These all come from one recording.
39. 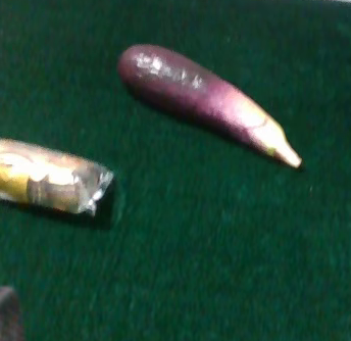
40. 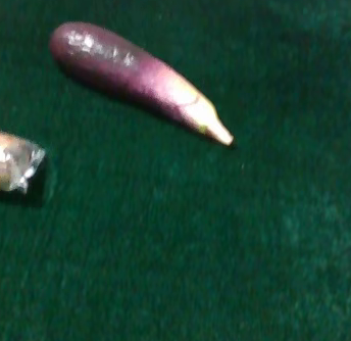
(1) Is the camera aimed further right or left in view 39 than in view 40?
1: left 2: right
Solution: 1
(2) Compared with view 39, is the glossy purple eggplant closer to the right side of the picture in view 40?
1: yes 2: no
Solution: 2
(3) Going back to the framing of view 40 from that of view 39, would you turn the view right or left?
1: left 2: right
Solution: 2
